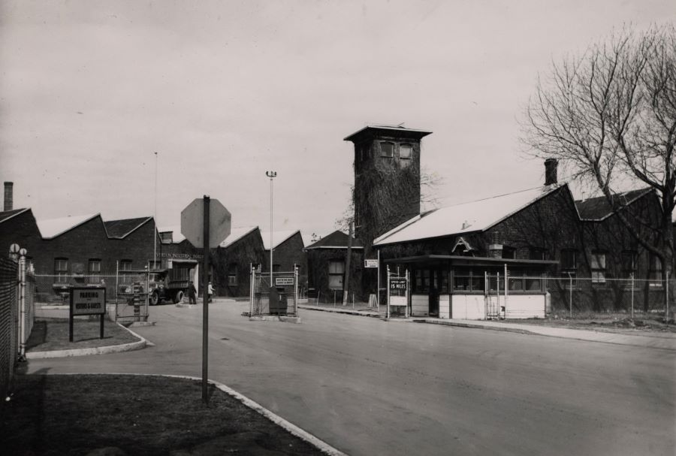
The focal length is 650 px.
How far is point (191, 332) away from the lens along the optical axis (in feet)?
67.2

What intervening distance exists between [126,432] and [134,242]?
161 ft

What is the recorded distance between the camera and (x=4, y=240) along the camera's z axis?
141 feet

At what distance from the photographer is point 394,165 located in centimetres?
4466

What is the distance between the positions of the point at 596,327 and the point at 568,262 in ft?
39.6

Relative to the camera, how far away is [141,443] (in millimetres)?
6586

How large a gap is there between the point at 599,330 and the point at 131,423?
1805cm

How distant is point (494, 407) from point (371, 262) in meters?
24.4

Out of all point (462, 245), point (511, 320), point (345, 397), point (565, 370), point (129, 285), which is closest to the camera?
point (345, 397)

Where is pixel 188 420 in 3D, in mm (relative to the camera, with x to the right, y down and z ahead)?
(-1781, 2285, 7676)

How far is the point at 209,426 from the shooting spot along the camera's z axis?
7.41 metres

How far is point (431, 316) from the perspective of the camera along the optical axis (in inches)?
1148

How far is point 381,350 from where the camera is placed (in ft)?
50.8

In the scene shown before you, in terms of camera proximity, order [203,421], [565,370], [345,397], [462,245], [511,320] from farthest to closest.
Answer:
[462,245] → [511,320] → [565,370] → [345,397] → [203,421]

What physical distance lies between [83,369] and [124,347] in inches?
135

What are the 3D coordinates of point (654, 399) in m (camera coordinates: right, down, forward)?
(4.64, 2.51, 9.46)

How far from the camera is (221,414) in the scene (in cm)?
802

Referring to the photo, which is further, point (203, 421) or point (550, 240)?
point (550, 240)

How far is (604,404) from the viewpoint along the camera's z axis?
9047 mm

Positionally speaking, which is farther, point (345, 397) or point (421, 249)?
point (421, 249)

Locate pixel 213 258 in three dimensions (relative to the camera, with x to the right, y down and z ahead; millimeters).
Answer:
(-11776, 2846, 61188)

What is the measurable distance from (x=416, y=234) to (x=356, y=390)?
28.6 m

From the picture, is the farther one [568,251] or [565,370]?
[568,251]
